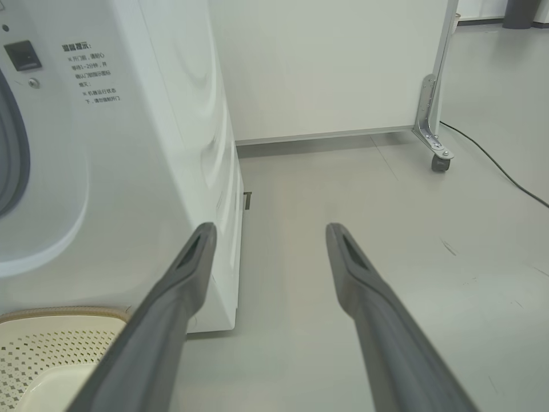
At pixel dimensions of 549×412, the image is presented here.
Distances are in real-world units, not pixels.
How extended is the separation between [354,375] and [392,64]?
72.8 centimetres

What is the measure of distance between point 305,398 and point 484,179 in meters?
0.707

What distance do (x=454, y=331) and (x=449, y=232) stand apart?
23.9 centimetres

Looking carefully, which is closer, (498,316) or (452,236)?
(498,316)

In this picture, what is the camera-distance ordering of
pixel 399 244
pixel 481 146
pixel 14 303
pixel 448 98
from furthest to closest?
1. pixel 448 98
2. pixel 481 146
3. pixel 399 244
4. pixel 14 303

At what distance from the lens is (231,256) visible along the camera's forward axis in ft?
1.616

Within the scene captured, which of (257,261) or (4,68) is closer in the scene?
(4,68)

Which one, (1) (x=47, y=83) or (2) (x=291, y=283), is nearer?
(1) (x=47, y=83)

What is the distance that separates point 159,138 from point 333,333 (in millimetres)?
399

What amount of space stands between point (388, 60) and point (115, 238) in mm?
766

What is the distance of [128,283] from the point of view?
0.350 meters

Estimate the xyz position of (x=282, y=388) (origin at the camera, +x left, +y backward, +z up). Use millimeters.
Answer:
(-12, -402, -261)

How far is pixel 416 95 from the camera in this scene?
2.648 feet

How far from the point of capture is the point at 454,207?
68.2cm

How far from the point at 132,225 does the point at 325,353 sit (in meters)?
0.342

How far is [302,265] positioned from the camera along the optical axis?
576 millimetres

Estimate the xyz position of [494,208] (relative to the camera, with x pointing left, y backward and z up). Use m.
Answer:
(-0.511, -0.669, -0.004)

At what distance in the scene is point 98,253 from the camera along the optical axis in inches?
12.25

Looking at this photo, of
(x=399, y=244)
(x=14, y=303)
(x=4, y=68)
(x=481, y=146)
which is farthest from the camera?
(x=481, y=146)

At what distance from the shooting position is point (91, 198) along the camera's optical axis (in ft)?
0.863

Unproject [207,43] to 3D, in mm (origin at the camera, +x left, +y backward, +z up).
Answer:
(111, -452, 268)

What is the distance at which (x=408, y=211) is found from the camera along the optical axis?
2.234ft

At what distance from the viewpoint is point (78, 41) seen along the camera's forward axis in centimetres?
18.0
